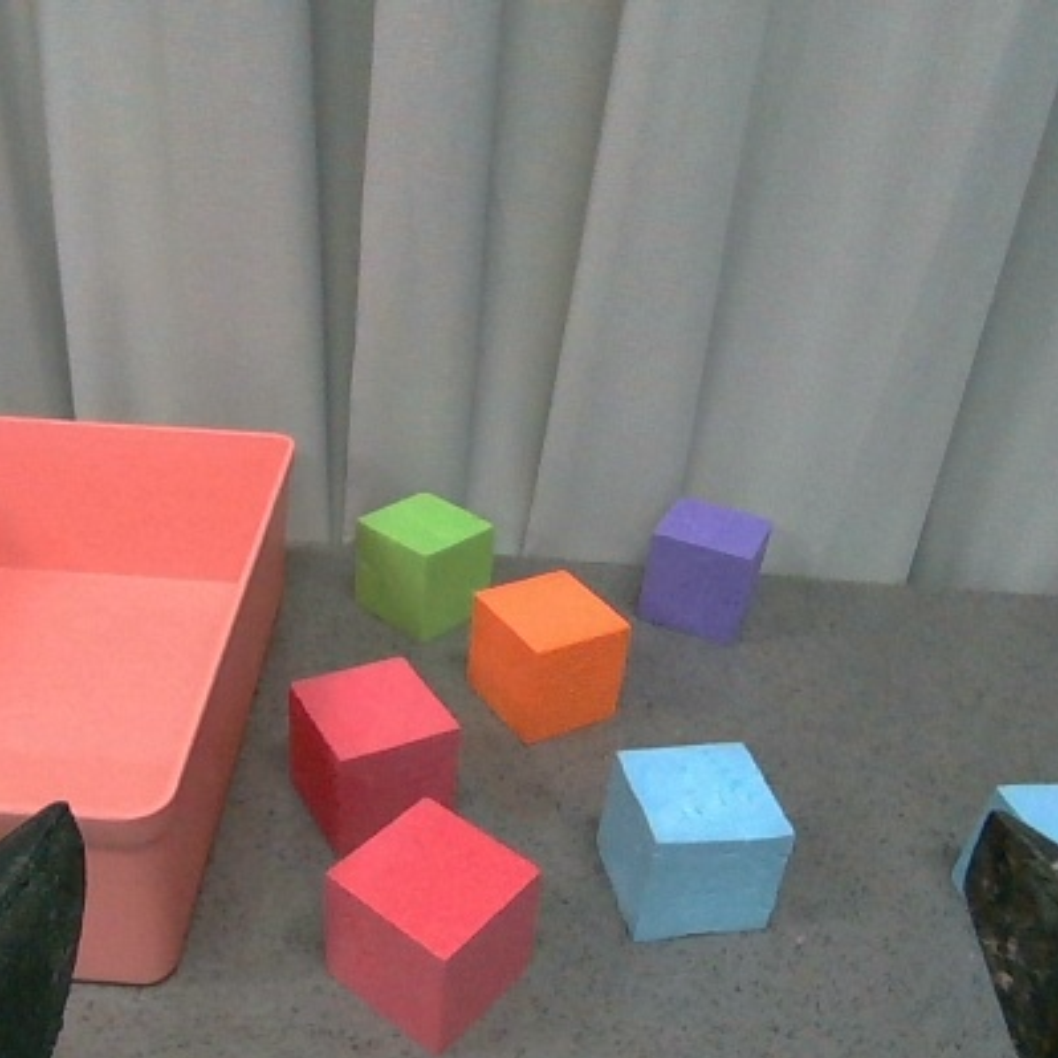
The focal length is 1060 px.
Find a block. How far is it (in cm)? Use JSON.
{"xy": [430, 913], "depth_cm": 38.4}
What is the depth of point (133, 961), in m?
0.407
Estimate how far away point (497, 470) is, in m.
0.710
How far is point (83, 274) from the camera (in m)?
0.646
